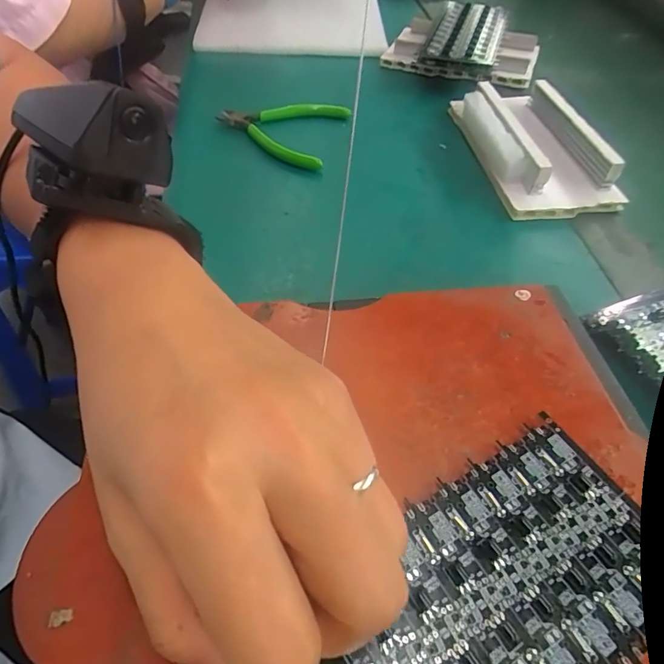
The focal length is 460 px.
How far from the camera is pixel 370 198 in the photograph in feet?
1.197

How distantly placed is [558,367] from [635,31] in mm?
620

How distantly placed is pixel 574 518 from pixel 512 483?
2.4 cm

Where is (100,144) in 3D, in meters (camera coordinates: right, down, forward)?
(-0.074, -0.060, 0.148)

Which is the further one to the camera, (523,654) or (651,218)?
(651,218)

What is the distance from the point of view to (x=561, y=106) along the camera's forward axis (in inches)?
15.16

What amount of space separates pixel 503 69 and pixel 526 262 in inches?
10.95

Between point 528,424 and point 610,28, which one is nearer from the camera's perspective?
point 528,424

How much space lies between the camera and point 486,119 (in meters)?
0.370

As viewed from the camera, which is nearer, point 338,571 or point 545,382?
point 338,571

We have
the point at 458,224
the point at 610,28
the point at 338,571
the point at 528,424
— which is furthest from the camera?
the point at 610,28

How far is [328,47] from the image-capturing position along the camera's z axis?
1.776ft

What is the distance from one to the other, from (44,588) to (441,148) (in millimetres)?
405

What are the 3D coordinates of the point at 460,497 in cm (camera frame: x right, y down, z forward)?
(4.9, 6.3, 17.7)

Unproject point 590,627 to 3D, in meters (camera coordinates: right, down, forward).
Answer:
(0.085, 0.097, 0.152)

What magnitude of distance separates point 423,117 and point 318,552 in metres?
0.432

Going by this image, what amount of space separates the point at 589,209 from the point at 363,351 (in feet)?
0.810

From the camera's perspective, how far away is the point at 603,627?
0.152 metres

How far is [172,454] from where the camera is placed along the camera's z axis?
0.104m

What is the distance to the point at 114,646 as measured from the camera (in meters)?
0.147

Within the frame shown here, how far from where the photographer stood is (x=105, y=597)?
0.509ft

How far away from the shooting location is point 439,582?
0.160m

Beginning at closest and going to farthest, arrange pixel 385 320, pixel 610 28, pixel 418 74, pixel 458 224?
1. pixel 385 320
2. pixel 458 224
3. pixel 418 74
4. pixel 610 28
